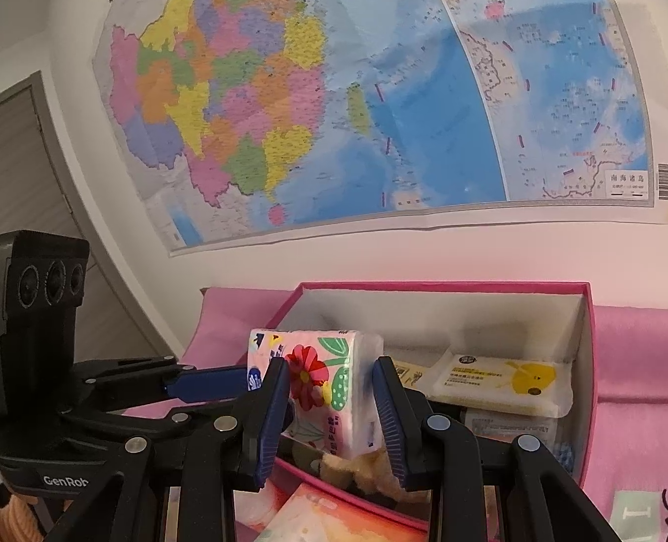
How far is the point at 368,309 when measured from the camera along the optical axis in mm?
305

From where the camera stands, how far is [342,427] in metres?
0.11

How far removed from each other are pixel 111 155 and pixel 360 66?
0.81m

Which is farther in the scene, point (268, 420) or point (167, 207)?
point (167, 207)

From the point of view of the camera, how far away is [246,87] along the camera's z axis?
287 millimetres

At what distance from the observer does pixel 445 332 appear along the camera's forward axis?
26.8cm

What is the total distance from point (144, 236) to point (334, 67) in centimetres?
81.4

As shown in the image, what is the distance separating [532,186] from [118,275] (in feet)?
4.99

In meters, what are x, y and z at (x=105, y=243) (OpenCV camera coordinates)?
(-1.052, -0.141, 1.123)

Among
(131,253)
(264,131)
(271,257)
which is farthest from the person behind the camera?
(131,253)

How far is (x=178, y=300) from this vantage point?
3.035ft

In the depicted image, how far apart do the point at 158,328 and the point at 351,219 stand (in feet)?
4.52

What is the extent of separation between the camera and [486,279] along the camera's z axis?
266mm

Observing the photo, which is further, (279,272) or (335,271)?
(279,272)

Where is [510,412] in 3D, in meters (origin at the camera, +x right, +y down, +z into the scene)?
(0.123, 0.097, 0.170)

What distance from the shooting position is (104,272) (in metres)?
1.12

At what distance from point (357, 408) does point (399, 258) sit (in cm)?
22.6

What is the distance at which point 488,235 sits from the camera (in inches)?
9.48

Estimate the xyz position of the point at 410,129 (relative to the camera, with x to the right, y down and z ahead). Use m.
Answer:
(0.063, -0.117, 0.227)

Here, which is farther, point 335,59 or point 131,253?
point 131,253

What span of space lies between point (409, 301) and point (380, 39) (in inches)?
8.95

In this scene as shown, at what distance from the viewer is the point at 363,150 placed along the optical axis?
263 millimetres

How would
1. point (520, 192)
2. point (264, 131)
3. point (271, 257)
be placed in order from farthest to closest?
1. point (271, 257)
2. point (264, 131)
3. point (520, 192)
